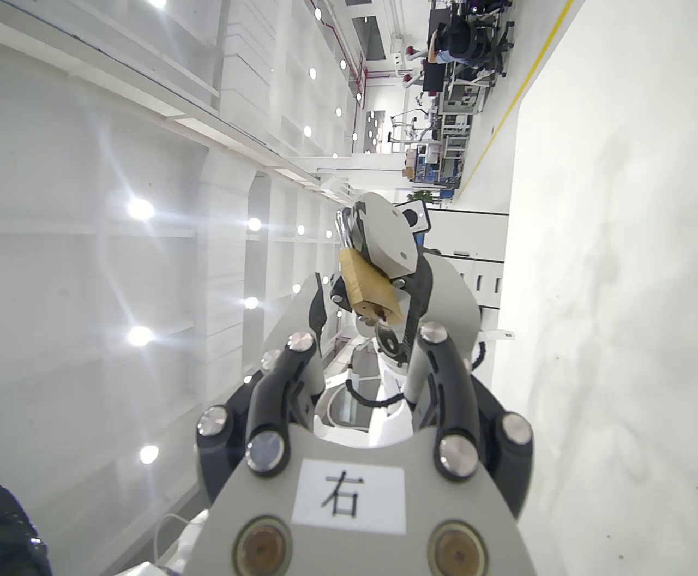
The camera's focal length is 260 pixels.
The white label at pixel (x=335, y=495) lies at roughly 5.7 centimetres from the camera.
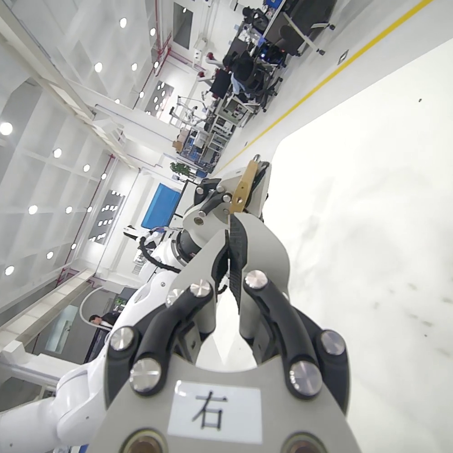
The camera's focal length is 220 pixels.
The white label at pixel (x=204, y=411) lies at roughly 5.1 centimetres from the camera.
